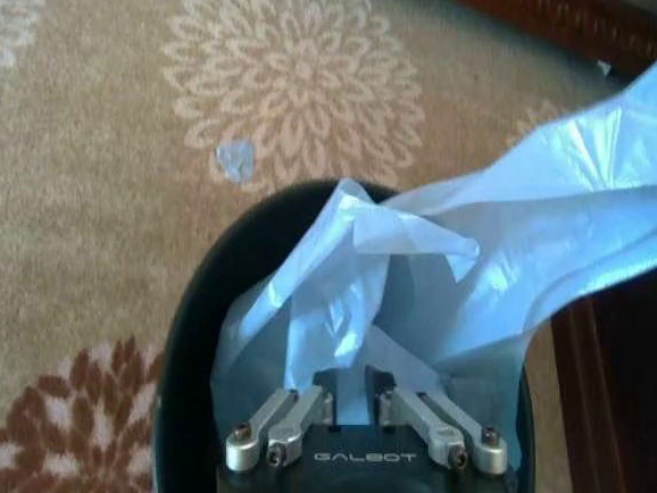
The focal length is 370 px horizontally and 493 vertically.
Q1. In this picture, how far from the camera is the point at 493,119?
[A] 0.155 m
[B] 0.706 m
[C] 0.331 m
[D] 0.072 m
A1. [B]

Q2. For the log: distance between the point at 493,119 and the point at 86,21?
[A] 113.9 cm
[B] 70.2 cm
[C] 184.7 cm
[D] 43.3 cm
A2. [B]

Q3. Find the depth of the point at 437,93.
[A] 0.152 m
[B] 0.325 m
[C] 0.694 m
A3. [C]

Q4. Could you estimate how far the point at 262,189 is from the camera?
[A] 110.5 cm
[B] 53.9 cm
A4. [B]

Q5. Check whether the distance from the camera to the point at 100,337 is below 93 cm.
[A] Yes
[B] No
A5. [A]

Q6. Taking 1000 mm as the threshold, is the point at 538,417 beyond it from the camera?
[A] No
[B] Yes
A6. [A]

